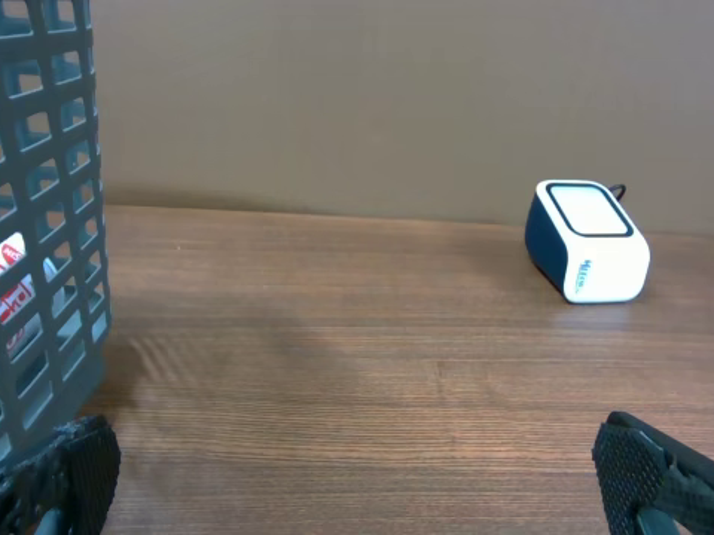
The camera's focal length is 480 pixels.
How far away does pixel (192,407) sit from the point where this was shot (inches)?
About 12.8 in.

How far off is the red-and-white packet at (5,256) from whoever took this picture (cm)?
About 21.6 cm.

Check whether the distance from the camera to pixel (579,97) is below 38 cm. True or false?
False.

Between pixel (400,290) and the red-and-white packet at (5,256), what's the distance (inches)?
About 13.0 in.

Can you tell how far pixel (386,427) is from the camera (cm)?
About 32.4 cm.

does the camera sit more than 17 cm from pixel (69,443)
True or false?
False.

